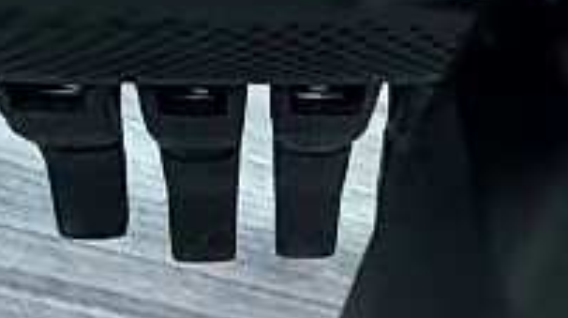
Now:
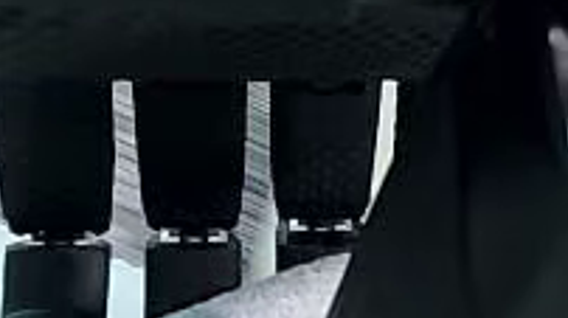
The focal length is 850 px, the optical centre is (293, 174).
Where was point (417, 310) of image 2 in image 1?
on the gripper
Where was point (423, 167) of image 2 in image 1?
on the gripper
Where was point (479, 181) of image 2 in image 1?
on the gripper
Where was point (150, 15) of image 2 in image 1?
on the gripper
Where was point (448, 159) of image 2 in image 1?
on the gripper
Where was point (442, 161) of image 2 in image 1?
on the gripper
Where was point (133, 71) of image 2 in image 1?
on the gripper
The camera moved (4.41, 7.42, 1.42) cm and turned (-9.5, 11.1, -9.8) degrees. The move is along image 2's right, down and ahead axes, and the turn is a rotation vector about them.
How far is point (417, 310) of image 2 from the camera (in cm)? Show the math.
In image 1: it moves with the camera, so can't triangulate
Depth by eye ≈ 7.6 cm
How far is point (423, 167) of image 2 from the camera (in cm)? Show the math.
In image 1: it moves with the camera, so can't triangulate
Depth by eye ≈ 7.4 cm
